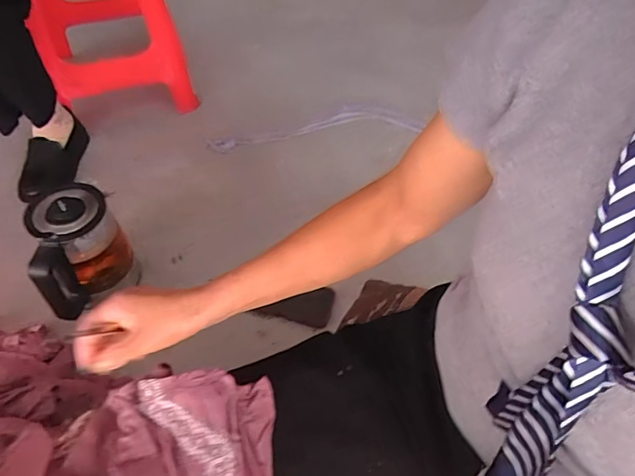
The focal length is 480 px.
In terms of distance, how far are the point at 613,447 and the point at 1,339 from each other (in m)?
0.87

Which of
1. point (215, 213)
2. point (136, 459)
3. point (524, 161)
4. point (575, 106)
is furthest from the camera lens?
point (215, 213)

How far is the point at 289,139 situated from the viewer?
1.12m

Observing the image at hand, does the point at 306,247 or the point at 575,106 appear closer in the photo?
the point at 575,106

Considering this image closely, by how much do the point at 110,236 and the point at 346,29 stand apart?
1118 millimetres

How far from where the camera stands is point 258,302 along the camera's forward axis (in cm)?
44.9

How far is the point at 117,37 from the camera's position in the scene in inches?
52.58

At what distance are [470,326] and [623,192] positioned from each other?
9.27 inches

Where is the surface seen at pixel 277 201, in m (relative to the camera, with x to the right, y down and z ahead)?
(-0.088, -0.081, 1.066)

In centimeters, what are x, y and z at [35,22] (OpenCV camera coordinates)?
(-66.2, -50.7, 113.2)

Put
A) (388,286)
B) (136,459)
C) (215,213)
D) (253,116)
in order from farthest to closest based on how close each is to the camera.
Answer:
(253,116) > (215,213) > (388,286) > (136,459)

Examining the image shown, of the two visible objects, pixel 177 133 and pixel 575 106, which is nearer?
pixel 575 106

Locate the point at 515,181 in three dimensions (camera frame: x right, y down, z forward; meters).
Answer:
(0.106, -0.030, 0.259)

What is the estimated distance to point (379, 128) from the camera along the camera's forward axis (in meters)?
1.16

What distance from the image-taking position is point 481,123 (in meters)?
0.30

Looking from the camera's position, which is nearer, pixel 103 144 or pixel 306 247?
pixel 306 247

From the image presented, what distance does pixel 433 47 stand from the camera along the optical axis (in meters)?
1.63

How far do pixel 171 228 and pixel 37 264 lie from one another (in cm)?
28.5

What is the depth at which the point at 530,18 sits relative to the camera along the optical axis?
0.24m

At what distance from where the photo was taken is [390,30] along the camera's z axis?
164.3 centimetres

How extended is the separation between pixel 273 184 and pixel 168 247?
284mm

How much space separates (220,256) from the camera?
0.93 m

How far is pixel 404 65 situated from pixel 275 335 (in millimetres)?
1130
